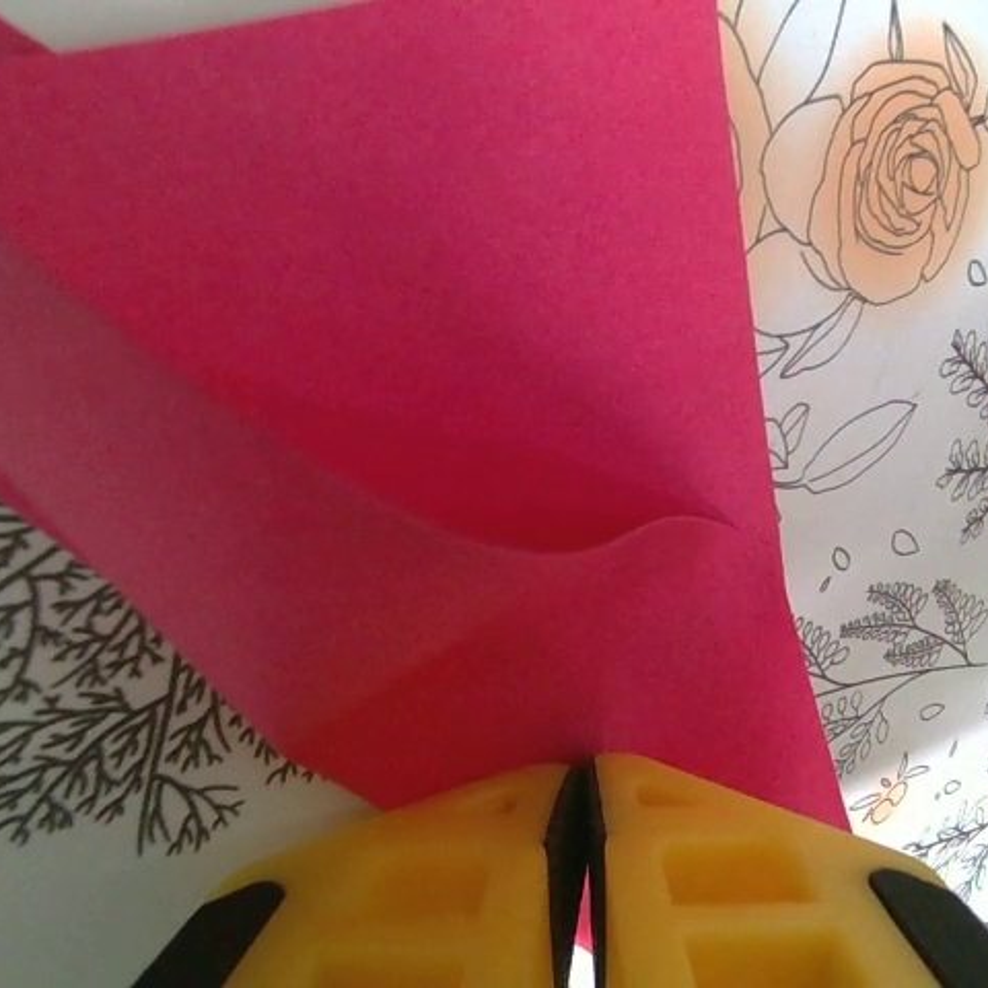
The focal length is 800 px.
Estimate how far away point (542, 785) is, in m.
0.081
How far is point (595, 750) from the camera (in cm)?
8.9
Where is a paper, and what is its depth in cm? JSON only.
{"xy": [276, 318], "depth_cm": 5.9}
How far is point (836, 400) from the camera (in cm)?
9.6
